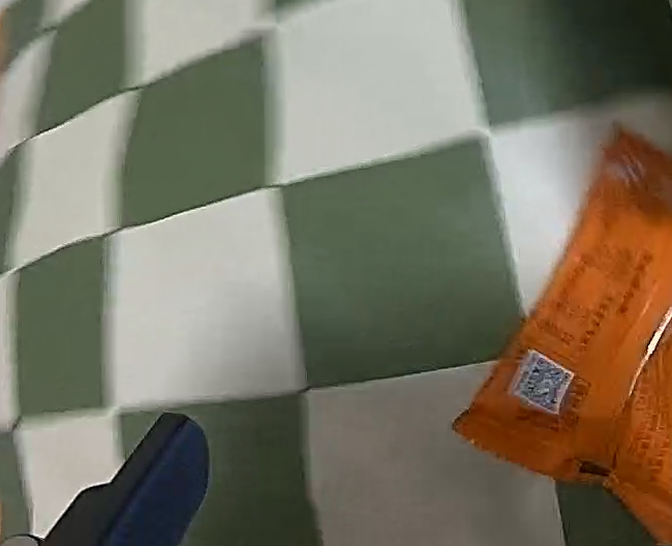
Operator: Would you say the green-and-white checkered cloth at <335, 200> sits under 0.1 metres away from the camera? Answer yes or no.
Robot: No
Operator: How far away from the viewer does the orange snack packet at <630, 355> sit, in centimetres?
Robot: Approximately 16.5 centimetres
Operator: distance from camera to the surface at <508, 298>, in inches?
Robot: Approximately 7.6 inches
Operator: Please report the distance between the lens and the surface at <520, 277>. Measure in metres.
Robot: Approximately 0.193 metres
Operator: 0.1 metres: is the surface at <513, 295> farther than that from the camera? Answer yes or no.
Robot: Yes
